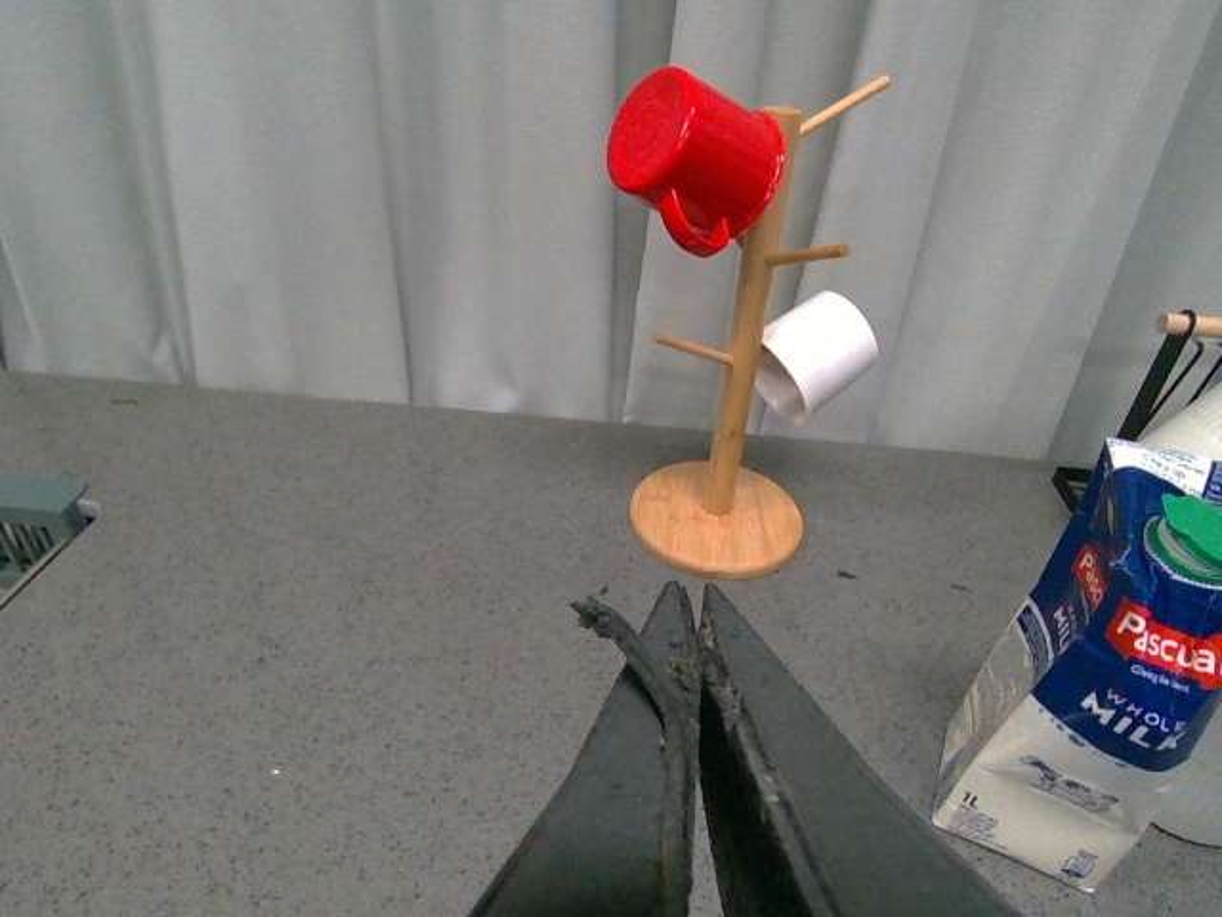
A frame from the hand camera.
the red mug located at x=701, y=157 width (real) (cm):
6.8
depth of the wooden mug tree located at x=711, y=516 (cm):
57.1
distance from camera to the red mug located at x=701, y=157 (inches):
15.1
